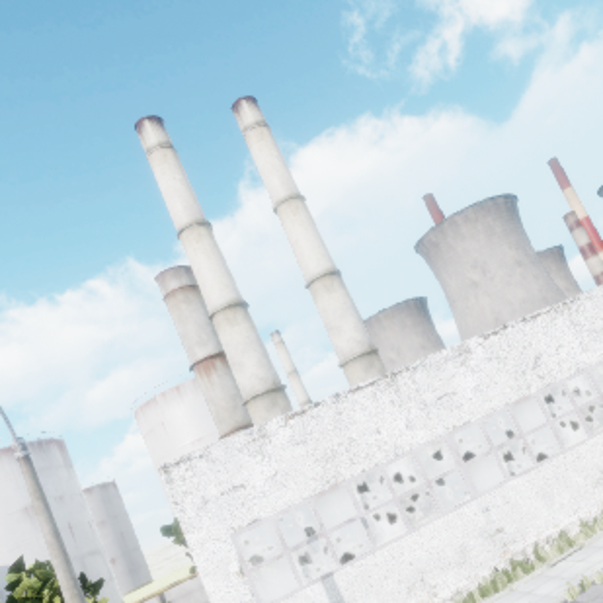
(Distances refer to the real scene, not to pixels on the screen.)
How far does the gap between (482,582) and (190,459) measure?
1020cm

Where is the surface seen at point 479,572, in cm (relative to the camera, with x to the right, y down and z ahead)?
(596, 916, 1961)

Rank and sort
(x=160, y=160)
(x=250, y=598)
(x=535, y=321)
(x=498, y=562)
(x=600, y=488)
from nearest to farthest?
(x=250, y=598) → (x=498, y=562) → (x=600, y=488) → (x=535, y=321) → (x=160, y=160)

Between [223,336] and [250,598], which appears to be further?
[223,336]

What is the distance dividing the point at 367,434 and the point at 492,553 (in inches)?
232

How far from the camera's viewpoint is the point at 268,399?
3988cm

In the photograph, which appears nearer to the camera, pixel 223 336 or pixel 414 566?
pixel 414 566

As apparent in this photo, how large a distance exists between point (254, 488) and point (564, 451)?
11338mm

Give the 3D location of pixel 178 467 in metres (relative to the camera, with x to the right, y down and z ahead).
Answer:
(-3.68, 5.22, 19.64)

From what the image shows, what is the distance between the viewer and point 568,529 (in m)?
20.5

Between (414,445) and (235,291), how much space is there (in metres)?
23.8

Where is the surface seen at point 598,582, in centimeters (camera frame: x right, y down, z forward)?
(779, 743, 1492)

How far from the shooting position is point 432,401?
21.5m

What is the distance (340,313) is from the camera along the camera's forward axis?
42791 mm

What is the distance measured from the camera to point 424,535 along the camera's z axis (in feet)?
65.1

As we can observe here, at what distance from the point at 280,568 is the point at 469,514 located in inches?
742

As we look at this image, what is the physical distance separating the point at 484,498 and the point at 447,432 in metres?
2.63

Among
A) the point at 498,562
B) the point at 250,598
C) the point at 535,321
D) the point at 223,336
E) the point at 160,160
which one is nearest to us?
the point at 250,598

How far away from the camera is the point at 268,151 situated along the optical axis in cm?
4670

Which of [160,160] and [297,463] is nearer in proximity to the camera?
[297,463]

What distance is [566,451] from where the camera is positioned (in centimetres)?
2160

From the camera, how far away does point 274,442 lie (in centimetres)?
2031

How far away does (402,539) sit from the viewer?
64.6 feet
